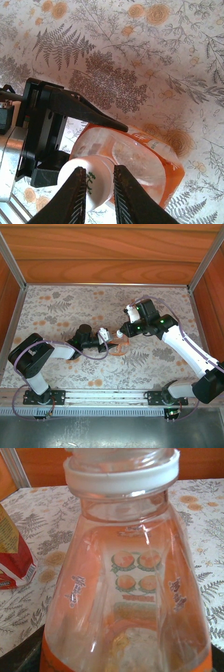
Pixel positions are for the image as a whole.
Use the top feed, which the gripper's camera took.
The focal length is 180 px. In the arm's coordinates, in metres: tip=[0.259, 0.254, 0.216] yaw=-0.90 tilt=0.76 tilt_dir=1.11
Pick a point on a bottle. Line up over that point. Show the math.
Bottle: at (145, 159)
Spot straight below the gripper: (104, 173)
Gap right in the image ≈ 0.014 m
Gap up in the image ≈ 0.005 m
Image right, in the arm's axes = (cos(yaw), sin(yaw)) = (cos(-0.90), sin(-0.90)) = (0.622, -0.783)
Image up, in the arm's axes = (-sin(yaw), cos(yaw)) = (0.783, 0.622)
Move = gap right * image right + gap up * image up = 0.014 * (0.622, -0.783) + 0.005 * (0.783, 0.622) = (0.013, -0.008) m
Goal = tip + move = (0.259, 0.254) + (0.013, -0.008) = (0.272, 0.246) m
Length of the move = sqrt(0.013^2 + (-0.008)^2) = 0.015 m
Already lined up (within 0.02 m)? 0.015 < 0.02, so yes
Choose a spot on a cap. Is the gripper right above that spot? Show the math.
Cap: at (99, 184)
Spot straight below the gripper: (104, 173)
Gap right in the image ≈ -0.002 m
Gap up in the image ≈ -0.006 m
Image right, in the arm's axes = (cos(yaw), sin(yaw)) = (cos(-0.90), sin(-0.90)) = (0.622, -0.783)
Image up, in the arm's axes = (-sin(yaw), cos(yaw)) = (0.783, 0.622)
Move = gap right * image right + gap up * image up = -0.002 * (0.622, -0.783) + (-0.006) * (0.783, 0.622) = (-0.006, -0.002) m
Goal = tip + move = (0.259, 0.254) + (-0.006, -0.002) = (0.253, 0.252) m
Length of the move = sqrt((-0.006)^2 + (-0.002)^2) = 0.006 m
Lined up (within 0.02 m)? 0.006 < 0.02, so yes
